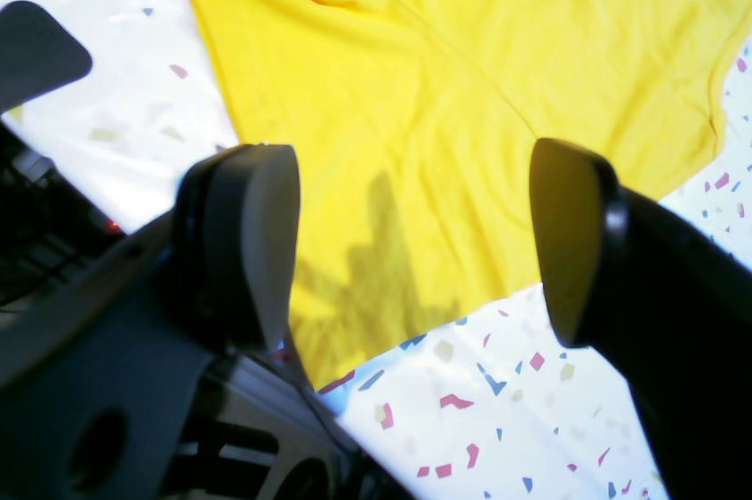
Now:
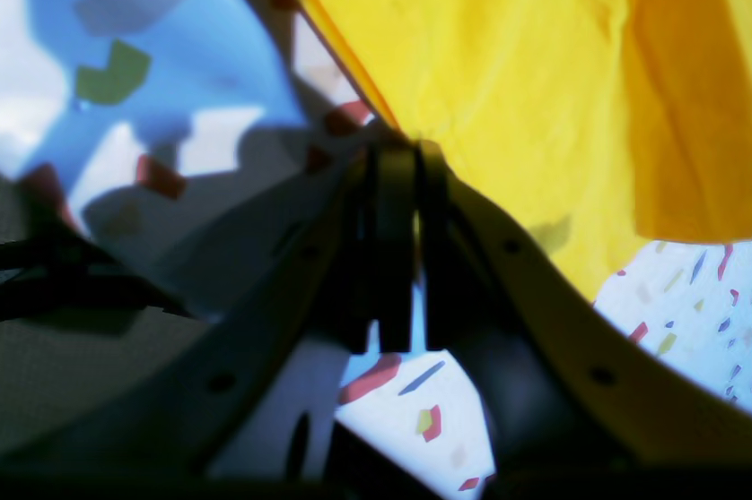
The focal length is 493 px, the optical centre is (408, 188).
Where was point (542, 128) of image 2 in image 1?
[426, 239]
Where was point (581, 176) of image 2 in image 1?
[458, 264]
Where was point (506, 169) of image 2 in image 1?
[409, 262]
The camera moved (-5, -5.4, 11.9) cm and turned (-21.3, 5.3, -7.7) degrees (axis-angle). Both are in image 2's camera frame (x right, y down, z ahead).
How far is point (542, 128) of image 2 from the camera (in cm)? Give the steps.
Match in image 1: (426, 239)
Lens distortion: small
Without the rotation = (426, 239) rotated by (21.3, -5.3, 7.7) degrees = (385, 52)
Parallax in x = 385 - 542 = -157 px
Pixels from centre = 385 - 408 = -23 px
Depth = (focal length * move right - pixels from centre * move ahead) / parallax = (493 * (-5) - (-23) * 11.9) / (-157) = (-2465 - (-273.7)) / (-157) = -2191.3 / (-157) = 14.0 cm
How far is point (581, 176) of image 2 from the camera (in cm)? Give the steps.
Match in image 1: (458, 264)
Lens distortion: small
Without the rotation = (458, 264) rotated by (21.3, -5.3, 7.7) degrees = (414, 82)
Parallax in x = 414 - 581 = -167 px
Pixels from centre = 414 - 408 = 6 px
Depth = (focal length * move right - pixels from centre * move ahead) / parallax = (493 * (-5) - 6 * 11.9) / (-167) = (-2465 - 71.4) / (-167) = -2536.4 / (-167) = 15.2 cm
